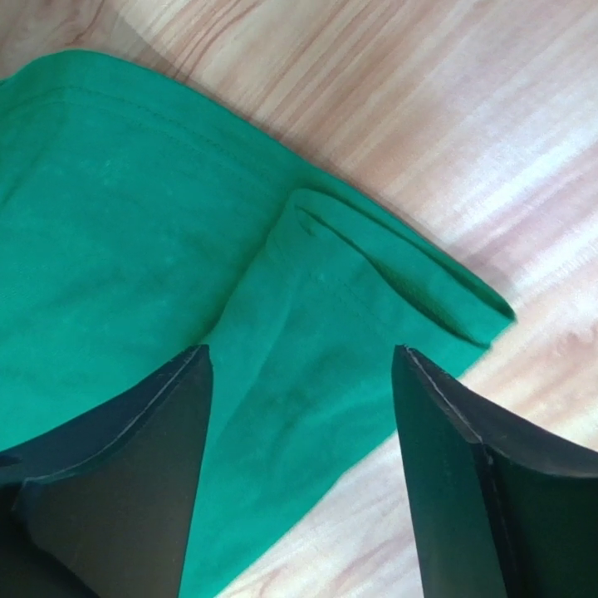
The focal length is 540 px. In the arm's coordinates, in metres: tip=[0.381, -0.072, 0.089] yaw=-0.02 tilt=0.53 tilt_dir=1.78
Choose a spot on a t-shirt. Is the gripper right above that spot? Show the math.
T-shirt: pixel (27, 250)
Spot straight below the gripper: (325, 276)
Offset right in the image ≈ -0.128 m
Offset up in the image ≈ 0.008 m
Image right, in the arm's axes = (cos(yaw), sin(yaw)) = (cos(-0.02), sin(-0.02)) = (1.000, -0.020)
Image up, in the arm's axes = (-sin(yaw), cos(yaw)) = (0.020, 1.000)
Move = offset right × image right + offset up × image up = -0.128 × (1.000, -0.020) + 0.008 × (0.020, 1.000) = (-0.128, 0.011) m
Goal = tip + move = (0.381, -0.072) + (-0.128, 0.011) = (0.253, -0.061) m
Distance to move = √((-0.128)² + 0.011²) = 0.128 m
Lined up (within 0.02 m)? 0.128 ≥ 0.02, so no
